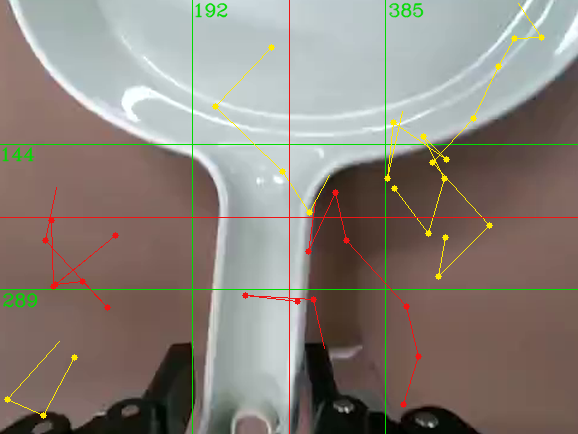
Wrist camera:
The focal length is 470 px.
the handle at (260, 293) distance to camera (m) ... 0.152
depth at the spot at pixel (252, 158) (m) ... 0.161
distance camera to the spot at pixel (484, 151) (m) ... 0.197
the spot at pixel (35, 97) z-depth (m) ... 0.223
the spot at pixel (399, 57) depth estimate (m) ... 0.195
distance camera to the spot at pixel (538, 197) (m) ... 0.197
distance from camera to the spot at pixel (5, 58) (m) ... 0.222
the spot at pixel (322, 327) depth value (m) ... 0.223
